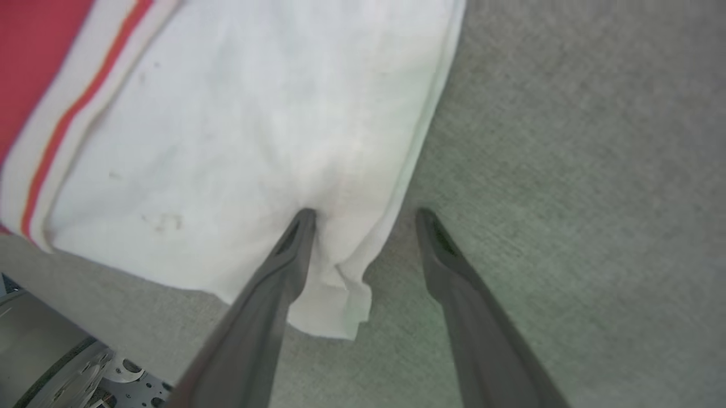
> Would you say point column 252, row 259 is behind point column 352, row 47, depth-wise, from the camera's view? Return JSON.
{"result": true}
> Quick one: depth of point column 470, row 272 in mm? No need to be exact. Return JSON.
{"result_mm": 79}
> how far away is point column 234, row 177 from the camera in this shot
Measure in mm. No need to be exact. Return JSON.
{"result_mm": 93}
